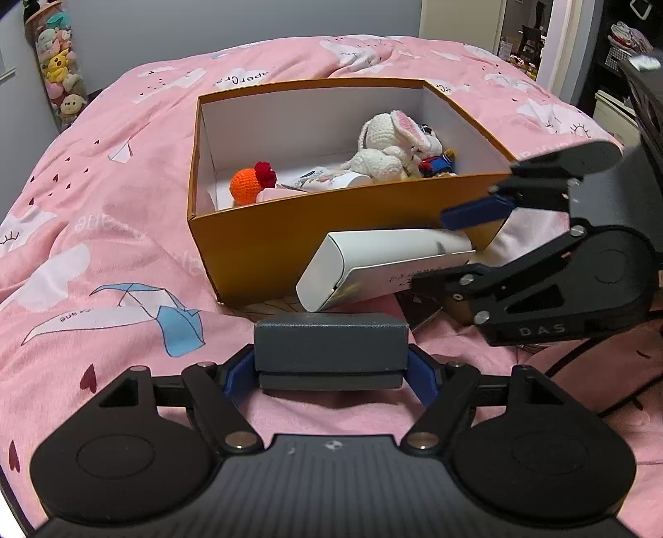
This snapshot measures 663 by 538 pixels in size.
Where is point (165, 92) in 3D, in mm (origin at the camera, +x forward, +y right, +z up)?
(565, -399, 440)

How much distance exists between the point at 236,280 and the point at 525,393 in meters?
0.217

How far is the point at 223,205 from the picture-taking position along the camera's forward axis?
34.6 cm

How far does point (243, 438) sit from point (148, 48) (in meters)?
2.234

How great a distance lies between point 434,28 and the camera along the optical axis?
160.4 cm

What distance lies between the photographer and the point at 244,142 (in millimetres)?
360

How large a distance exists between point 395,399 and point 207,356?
0.380 feet

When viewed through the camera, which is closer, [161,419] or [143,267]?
[161,419]

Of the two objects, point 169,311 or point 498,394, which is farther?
point 169,311

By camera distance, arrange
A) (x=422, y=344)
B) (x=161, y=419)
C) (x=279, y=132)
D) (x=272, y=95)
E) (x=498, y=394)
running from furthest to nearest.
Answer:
(x=279, y=132), (x=272, y=95), (x=422, y=344), (x=498, y=394), (x=161, y=419)

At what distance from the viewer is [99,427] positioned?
0.052 meters

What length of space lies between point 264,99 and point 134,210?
0.642 ft

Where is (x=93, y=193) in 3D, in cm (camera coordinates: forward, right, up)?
(25.7, -26.3, 9.1)

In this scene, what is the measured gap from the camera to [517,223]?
31.8cm

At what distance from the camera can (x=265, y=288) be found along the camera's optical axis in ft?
0.860

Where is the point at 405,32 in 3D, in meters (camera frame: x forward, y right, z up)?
(1.675, 0.529, 1.763)

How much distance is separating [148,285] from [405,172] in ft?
0.912

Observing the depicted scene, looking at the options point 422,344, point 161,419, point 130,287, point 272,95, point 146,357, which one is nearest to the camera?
point 161,419

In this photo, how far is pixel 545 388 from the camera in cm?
7.2

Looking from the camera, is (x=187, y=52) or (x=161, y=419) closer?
(x=161, y=419)

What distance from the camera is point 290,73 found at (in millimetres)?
551

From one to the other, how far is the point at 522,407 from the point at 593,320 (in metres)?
0.060

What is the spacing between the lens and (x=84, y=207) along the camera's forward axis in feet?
0.788
